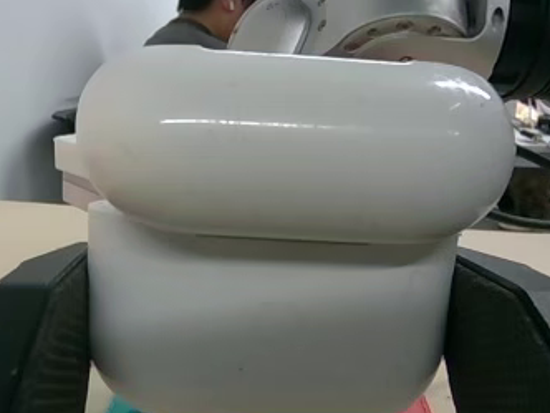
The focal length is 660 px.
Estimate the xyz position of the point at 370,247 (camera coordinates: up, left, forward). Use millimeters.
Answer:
(-5, -12, 86)

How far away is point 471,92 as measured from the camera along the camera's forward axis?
0.277 feet

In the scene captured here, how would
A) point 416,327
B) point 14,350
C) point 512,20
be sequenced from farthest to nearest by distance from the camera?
point 512,20 > point 416,327 > point 14,350

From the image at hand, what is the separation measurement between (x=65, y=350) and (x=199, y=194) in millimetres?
25

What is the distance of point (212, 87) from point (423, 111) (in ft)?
0.08

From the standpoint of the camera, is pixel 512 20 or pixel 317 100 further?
pixel 512 20

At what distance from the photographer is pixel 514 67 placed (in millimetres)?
271

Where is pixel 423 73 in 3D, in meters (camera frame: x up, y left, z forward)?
(0.017, -0.018, 0.085)

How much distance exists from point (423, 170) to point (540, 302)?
0.02 metres

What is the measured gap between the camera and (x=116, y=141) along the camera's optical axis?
78mm

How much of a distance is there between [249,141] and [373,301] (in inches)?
1.05

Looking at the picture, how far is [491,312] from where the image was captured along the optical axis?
0.08 metres

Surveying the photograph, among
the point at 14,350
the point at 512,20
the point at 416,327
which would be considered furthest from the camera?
the point at 512,20

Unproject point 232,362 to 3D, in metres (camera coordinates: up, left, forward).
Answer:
(-0.021, 0.006, 0.086)

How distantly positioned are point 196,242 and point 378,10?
0.19 metres

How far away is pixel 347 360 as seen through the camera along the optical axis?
8.7 cm

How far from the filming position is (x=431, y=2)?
24.7 centimetres

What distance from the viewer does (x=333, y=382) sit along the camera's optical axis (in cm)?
8.8

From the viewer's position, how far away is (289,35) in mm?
273

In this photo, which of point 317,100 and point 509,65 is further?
point 509,65

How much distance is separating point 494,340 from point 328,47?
0.643 ft

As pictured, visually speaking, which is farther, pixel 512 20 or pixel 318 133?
pixel 512 20

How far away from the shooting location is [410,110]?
81 mm
